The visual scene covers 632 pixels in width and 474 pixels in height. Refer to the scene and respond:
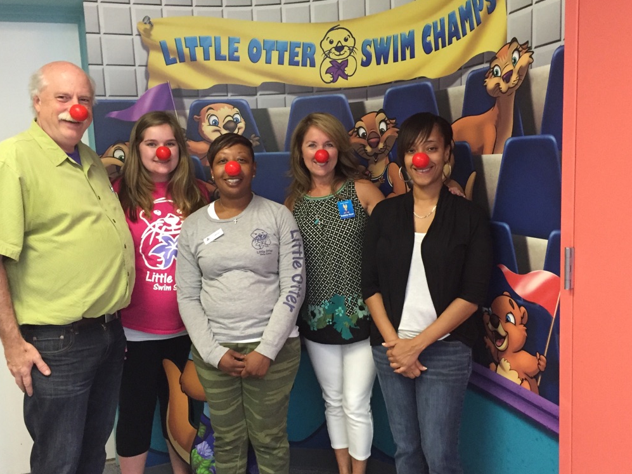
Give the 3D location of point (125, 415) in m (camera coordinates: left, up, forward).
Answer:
(0.79, -0.74, 2.25)

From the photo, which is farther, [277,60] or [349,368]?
[277,60]

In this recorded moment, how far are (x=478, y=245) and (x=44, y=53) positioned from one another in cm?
231

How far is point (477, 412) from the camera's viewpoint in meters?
2.10

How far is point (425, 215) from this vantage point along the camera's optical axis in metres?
1.89

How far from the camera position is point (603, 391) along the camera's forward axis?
150cm

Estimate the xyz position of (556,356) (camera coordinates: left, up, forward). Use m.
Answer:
(-0.78, -0.38, 1.72)

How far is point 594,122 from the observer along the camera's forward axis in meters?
1.50

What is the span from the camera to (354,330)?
2.09 meters

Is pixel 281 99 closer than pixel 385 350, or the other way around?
pixel 385 350

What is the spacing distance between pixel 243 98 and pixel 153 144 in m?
0.60

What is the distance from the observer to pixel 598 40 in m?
1.48

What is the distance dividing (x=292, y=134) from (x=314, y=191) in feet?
1.32

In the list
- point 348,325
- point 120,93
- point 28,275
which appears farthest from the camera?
point 120,93

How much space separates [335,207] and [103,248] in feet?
2.87

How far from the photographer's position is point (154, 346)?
2.24 m

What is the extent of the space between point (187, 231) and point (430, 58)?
1.24 metres

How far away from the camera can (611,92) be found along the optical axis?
1.43m

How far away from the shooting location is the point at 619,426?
145cm

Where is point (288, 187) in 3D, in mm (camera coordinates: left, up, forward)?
(126, 224, 2468)

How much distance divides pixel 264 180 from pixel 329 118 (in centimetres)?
59

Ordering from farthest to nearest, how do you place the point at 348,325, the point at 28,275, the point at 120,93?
the point at 120,93
the point at 348,325
the point at 28,275

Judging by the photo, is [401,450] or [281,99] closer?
[401,450]
